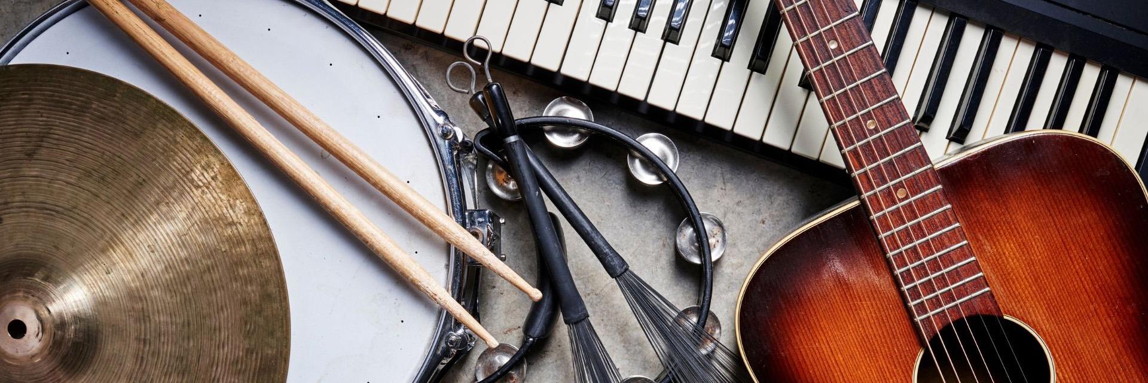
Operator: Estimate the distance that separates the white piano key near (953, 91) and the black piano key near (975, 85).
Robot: 15 mm
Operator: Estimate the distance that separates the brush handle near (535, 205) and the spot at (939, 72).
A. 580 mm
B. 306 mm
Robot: B
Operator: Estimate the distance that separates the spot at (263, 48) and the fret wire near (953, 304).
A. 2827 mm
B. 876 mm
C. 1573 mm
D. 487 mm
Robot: D
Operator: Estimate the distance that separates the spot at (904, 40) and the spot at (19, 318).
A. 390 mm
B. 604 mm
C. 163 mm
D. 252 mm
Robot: B
